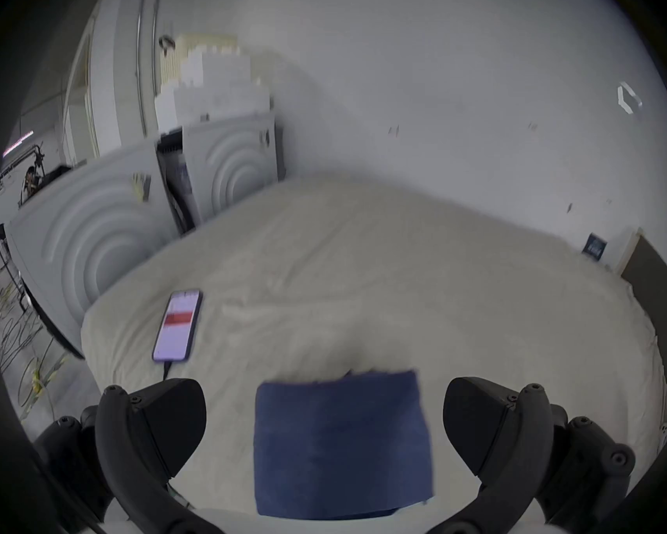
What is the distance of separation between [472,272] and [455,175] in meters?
0.624

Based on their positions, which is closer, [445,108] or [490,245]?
[490,245]

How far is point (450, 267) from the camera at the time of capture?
1.671 feet

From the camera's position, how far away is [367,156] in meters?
1.022

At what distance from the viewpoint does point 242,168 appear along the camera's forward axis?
0.886 metres

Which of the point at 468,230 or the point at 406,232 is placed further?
the point at 468,230

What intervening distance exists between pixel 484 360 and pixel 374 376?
8.57 inches

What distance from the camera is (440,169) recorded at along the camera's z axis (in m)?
0.905

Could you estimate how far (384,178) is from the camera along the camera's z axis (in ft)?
3.446

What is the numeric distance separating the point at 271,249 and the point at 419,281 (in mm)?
362

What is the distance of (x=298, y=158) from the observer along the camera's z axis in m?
1.184

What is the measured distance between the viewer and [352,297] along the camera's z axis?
0.427 metres

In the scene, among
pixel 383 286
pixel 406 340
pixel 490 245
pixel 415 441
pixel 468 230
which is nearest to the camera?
pixel 415 441

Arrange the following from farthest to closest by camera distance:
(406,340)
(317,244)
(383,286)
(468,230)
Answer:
(468,230) > (317,244) > (383,286) > (406,340)

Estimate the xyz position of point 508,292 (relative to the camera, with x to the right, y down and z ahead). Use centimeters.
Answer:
(44.3, 6.0, 44.5)

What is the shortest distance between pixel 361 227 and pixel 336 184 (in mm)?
392

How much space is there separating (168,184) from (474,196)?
1.358 meters

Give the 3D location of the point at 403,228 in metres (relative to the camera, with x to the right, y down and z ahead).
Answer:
(0.216, -0.119, 0.653)

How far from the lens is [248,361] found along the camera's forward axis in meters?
0.317

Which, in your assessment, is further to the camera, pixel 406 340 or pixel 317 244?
pixel 317 244

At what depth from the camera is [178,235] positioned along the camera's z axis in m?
0.692

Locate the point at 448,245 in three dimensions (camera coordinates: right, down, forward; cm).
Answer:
(33.4, -6.3, 59.0)

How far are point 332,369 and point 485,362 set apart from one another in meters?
0.278
